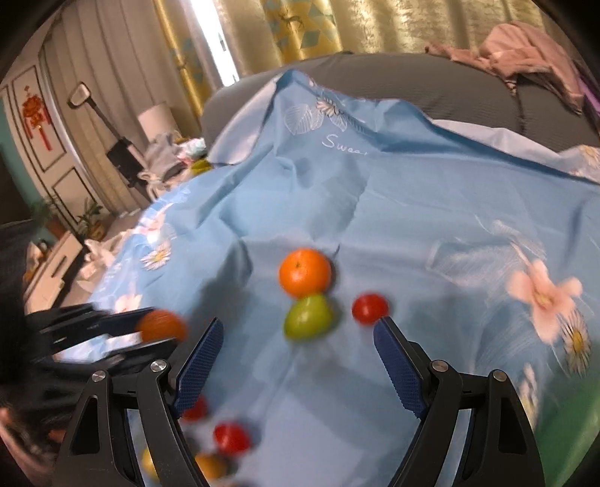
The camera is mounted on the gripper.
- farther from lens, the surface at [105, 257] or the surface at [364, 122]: The surface at [105, 257].
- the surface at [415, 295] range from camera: 17.4 cm.
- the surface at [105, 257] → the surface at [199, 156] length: 41.3 cm.
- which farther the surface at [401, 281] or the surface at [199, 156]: The surface at [199, 156].
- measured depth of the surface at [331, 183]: 27.2 cm.
